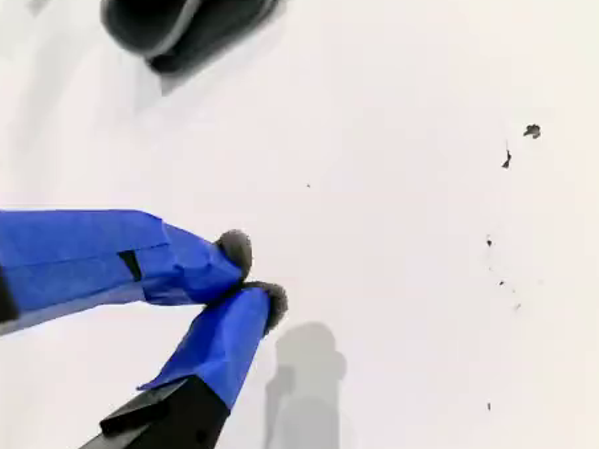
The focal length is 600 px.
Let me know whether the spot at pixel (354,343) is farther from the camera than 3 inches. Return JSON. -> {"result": true}
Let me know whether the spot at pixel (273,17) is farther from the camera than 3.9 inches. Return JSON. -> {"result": true}
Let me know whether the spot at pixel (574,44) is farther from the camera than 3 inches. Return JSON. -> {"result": true}
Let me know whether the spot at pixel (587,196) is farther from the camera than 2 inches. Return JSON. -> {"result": true}
